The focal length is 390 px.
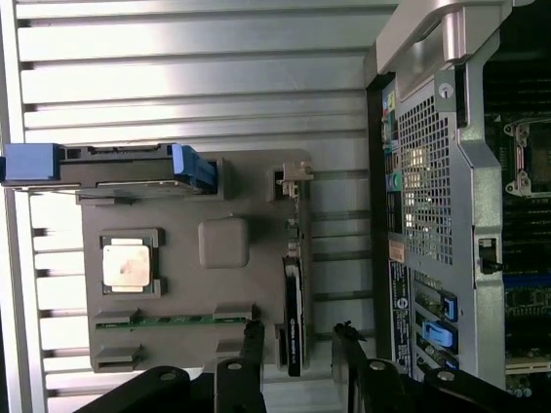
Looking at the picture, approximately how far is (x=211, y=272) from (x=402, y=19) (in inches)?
10.38

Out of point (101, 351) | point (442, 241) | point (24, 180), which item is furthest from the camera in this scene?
point (101, 351)

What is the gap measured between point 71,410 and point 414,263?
1.181 feet

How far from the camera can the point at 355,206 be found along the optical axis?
377 millimetres

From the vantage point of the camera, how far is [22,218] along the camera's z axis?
0.37 meters

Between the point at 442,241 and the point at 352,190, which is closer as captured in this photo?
the point at 442,241

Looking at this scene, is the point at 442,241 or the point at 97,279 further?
the point at 97,279

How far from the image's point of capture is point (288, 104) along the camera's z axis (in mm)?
376

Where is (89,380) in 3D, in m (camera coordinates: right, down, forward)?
(-0.185, 0.174, 0.377)

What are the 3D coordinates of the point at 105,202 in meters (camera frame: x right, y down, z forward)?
(-0.144, -0.004, 0.328)

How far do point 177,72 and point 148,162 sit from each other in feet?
0.62

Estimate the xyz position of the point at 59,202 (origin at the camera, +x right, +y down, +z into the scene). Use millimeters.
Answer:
(-211, -4, 375)

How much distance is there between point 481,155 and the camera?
8.40 inches

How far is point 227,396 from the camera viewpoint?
8.7cm

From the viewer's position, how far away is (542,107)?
1.173ft

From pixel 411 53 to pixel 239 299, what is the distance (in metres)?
0.26

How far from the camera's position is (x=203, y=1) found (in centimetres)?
37.4

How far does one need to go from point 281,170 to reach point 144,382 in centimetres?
25.3

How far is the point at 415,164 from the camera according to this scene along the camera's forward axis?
289 millimetres

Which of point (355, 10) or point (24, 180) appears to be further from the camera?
point (355, 10)

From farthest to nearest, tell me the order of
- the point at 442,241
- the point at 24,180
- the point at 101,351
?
the point at 101,351 → the point at 442,241 → the point at 24,180

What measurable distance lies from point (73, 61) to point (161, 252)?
8.03 inches

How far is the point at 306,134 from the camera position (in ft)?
1.24
